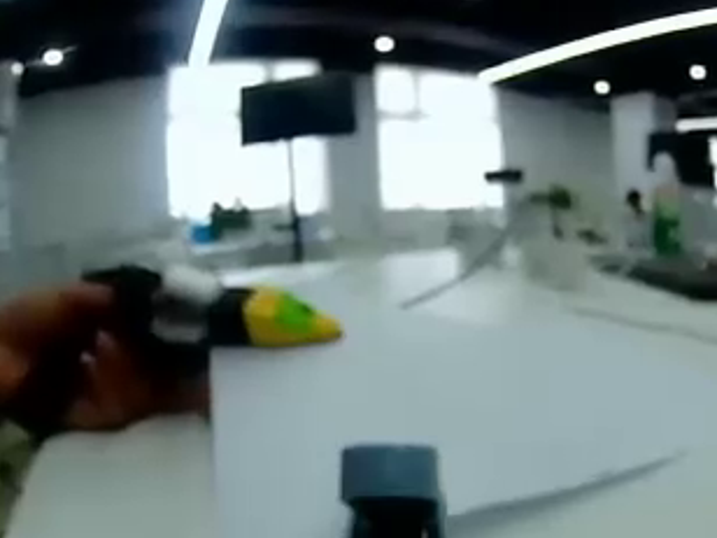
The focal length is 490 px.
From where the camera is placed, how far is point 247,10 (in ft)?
12.350

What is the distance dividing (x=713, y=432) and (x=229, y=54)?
15.736 ft

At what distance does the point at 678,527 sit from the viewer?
0.411 ft

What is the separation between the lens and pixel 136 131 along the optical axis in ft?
13.087

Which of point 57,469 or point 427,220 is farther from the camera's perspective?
point 427,220

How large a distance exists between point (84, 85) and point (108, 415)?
462.9cm

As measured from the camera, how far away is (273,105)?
2405 millimetres

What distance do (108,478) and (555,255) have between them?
0.606 m

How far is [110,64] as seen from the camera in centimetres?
386.5

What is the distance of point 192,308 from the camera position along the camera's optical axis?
0.811 ft

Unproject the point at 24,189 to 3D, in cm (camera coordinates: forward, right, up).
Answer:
(361.1, -292.5, 81.8)

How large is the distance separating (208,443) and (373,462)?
15.0cm

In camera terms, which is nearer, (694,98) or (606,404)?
(606,404)

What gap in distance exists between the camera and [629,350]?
33.0 cm

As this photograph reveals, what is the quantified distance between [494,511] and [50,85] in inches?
192.59

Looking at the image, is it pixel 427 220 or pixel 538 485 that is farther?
pixel 427 220

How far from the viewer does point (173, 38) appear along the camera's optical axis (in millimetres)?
4062

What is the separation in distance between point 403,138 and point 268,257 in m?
2.797

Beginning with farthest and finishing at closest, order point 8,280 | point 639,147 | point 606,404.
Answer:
1. point 639,147
2. point 8,280
3. point 606,404

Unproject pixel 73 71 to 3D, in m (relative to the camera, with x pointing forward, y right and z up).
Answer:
(3.737, -2.586, 1.912)

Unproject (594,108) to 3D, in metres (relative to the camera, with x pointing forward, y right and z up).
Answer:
(5.548, 2.919, 2.142)

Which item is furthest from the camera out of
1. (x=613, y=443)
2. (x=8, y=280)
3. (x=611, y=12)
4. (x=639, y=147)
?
(x=639, y=147)

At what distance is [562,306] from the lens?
0.505 metres
